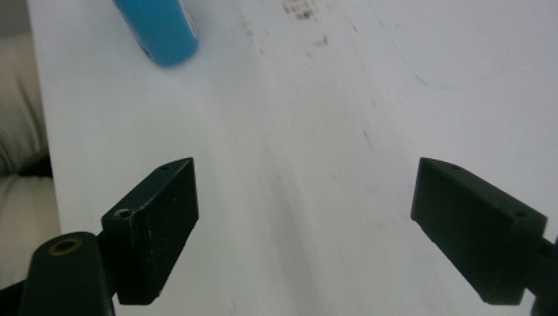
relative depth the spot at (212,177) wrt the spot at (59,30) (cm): -4.2
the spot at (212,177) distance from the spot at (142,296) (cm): 14.7
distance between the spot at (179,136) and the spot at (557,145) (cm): 29.6
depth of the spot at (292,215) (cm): 20.7
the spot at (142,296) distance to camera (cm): 7.0
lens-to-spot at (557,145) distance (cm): 22.3
